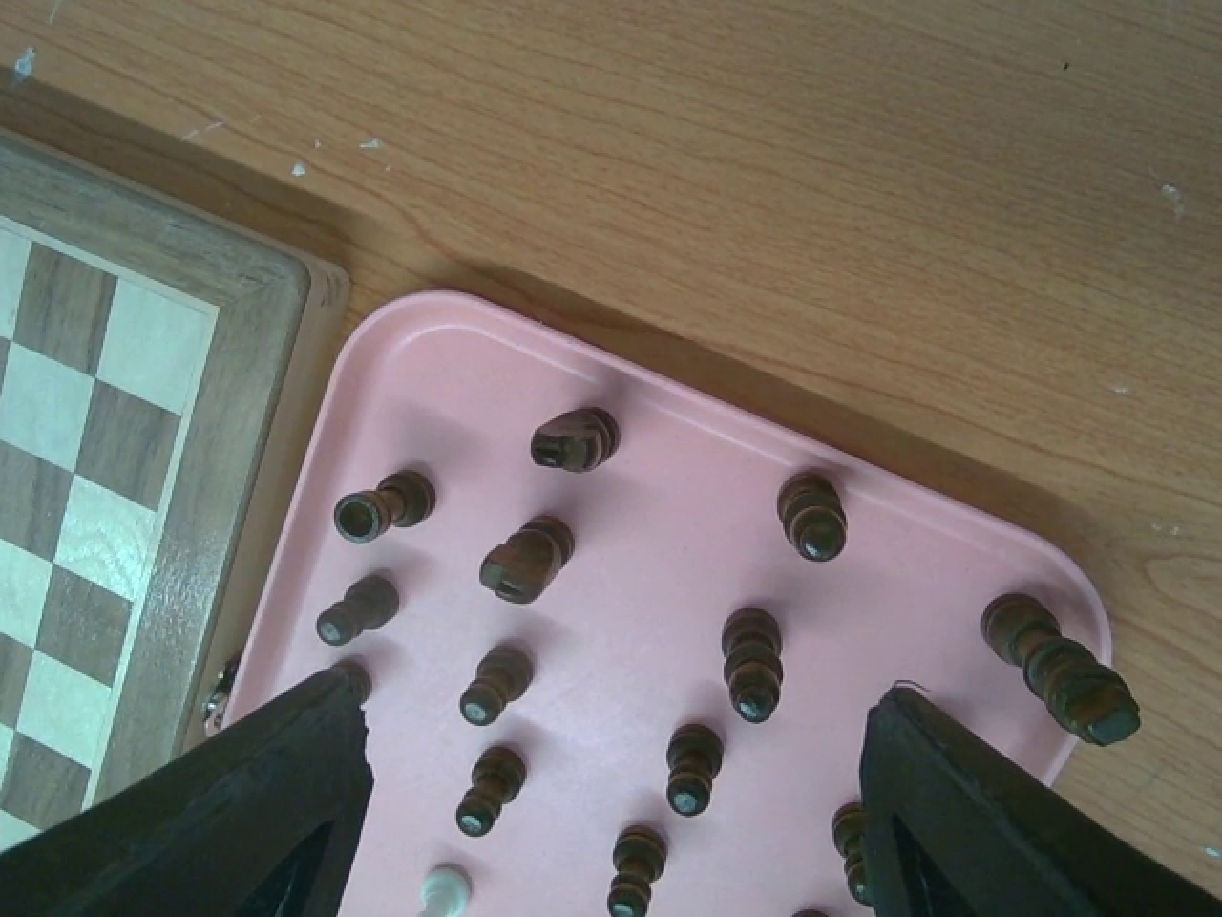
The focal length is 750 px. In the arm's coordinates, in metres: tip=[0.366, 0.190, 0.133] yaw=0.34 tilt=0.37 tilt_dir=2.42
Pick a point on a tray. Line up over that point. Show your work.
Tray: at (422, 365)
Going straight down, the gripper lands at: (702, 527)
Gap right in the image: about -0.082 m
Gap up in the image: about 0.045 m
Image right, in the arm's axes = (cos(yaw), sin(yaw)) = (cos(0.34), sin(0.34)) = (0.943, 0.333)
Image up, in the arm's axes = (-sin(yaw), cos(yaw)) = (-0.333, 0.943)
Move = gap right * image right + gap up * image up = -0.082 * (0.943, 0.333) + 0.045 * (-0.333, 0.943) = (-0.092, 0.015) m
Goal = tip + move = (0.366, 0.190) + (-0.092, 0.015) = (0.274, 0.205) m
Distance to move = sqrt((-0.092)^2 + 0.015^2) = 0.093 m
Already lined up (within 0.02 m)? 0.093 >= 0.02, so no
